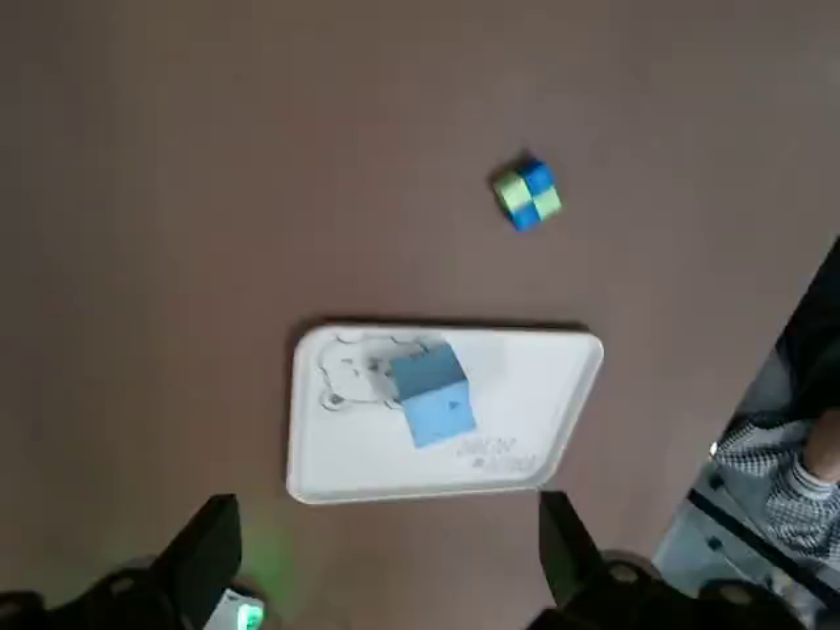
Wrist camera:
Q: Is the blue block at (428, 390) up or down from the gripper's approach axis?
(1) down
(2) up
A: (1) down
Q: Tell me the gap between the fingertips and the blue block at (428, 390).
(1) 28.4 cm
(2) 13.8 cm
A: (1) 28.4 cm
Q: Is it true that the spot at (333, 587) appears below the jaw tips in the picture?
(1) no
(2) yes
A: (2) yes
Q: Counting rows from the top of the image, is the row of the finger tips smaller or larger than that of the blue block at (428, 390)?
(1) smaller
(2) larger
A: (2) larger
